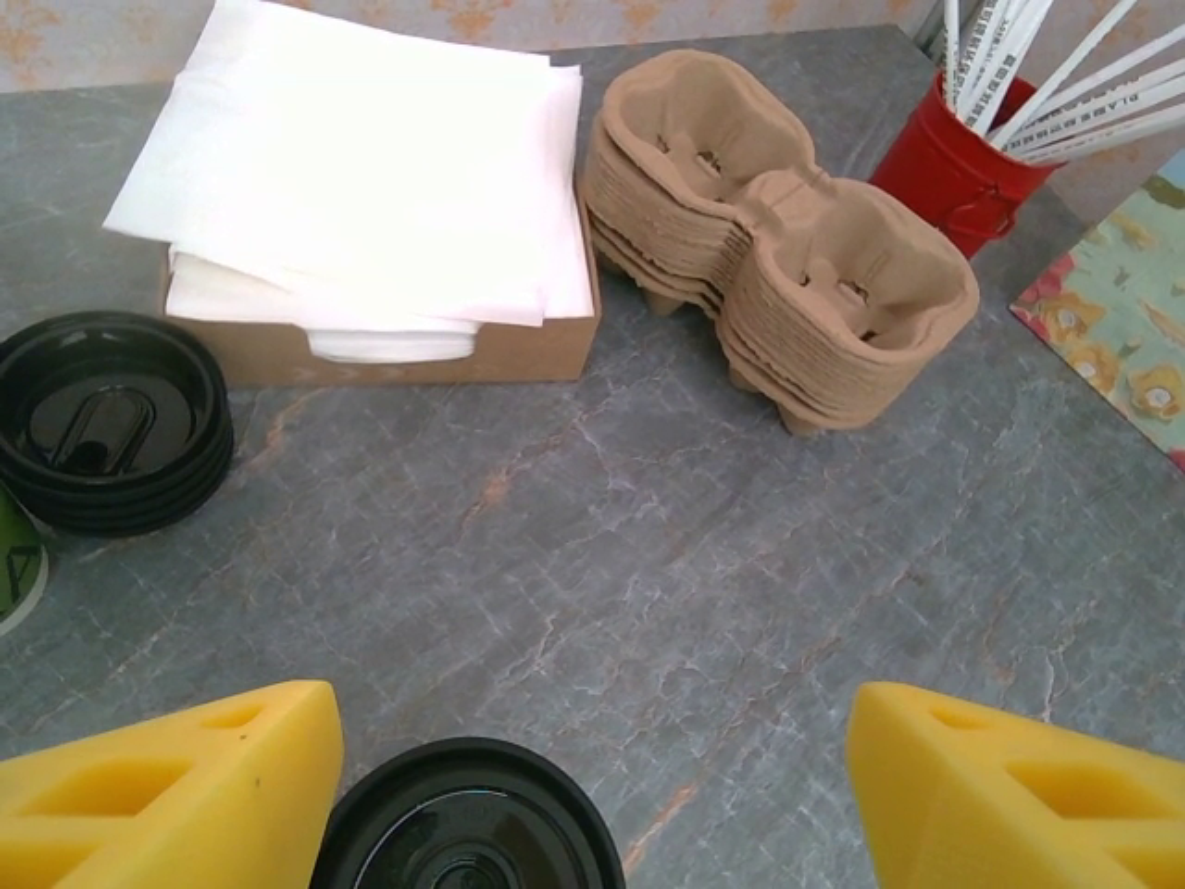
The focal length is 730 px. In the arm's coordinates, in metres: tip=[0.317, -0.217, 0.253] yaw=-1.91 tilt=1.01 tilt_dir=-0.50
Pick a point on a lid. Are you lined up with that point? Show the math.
Lid: at (467, 834)
Where the gripper would land if it went straight down: (485, 802)
Offset right in the picture ≈ -0.004 m
Offset up in the picture ≈ -0.008 m
Picture right, in the arm's axes = (cos(yaw), sin(yaw)) = (cos(-1.91), sin(-1.91)) = (-0.333, -0.943)
Picture up, in the arm's axes = (-sin(yaw), cos(yaw)) = (0.943, -0.333)
Move = offset right * picture right + offset up * picture up = -0.004 * (-0.333, -0.943) + (-0.008) * (0.943, -0.333) = (-0.006, 0.006) m
Goal = tip + move = (0.317, -0.217) + (-0.006, 0.006) = (0.311, -0.211) m
Distance to move = sqrt((-0.006)^2 + 0.006^2) = 0.008 m
Lined up (within 0.02 m)? 0.008 < 0.02, so yes
